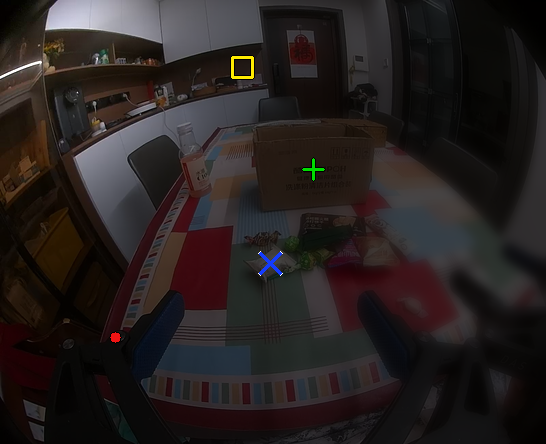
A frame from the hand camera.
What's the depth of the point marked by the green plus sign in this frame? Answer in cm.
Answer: About 38.1 centimeters.
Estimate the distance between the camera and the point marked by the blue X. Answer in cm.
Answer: About 29.5 centimeters.
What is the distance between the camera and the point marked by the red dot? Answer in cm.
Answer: About 5.8 centimeters.
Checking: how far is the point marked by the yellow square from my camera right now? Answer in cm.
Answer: About 186.7 centimeters.
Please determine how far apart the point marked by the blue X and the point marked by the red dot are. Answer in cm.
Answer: About 24.5 centimeters.
